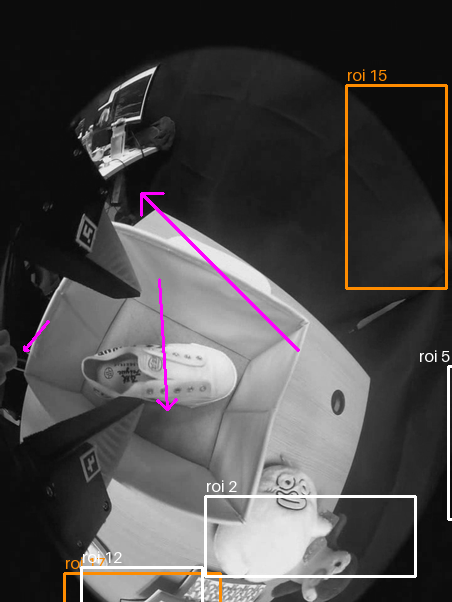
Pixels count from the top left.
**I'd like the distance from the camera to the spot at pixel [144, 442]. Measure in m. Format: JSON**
{"answer_m": 0.199}

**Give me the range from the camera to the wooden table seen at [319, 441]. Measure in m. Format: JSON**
{"answer_m": 0.290}

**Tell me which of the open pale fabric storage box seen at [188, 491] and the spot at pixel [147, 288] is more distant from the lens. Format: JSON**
{"answer": "spot at pixel [147, 288]"}

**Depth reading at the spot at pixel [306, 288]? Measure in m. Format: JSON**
{"answer_m": 0.805}

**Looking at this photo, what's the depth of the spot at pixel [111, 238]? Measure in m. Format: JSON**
{"answer_m": 0.099}

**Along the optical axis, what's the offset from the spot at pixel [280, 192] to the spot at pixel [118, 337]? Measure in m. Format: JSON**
{"answer_m": -0.360}

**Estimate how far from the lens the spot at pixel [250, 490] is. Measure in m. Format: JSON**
{"answer_m": 0.098}

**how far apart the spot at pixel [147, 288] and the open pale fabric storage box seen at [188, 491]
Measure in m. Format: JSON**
{"answer_m": 0.236}

